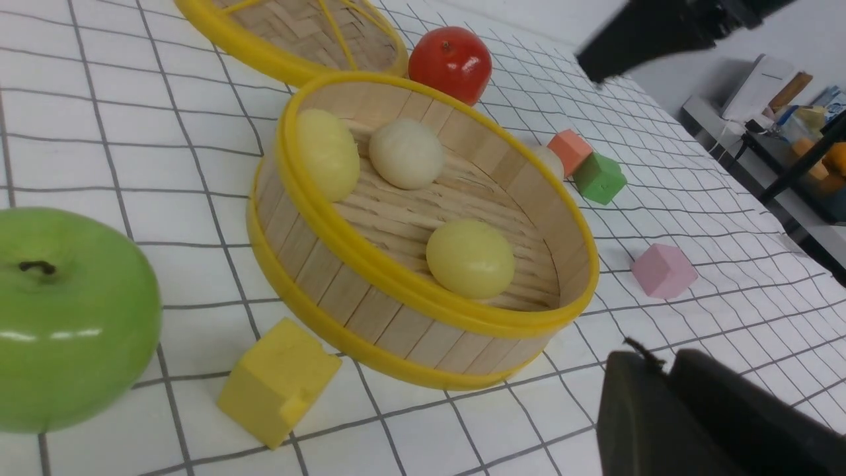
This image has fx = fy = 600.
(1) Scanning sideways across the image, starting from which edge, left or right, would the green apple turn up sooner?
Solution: Left.
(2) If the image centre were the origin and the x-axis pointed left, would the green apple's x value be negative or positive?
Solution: Positive.
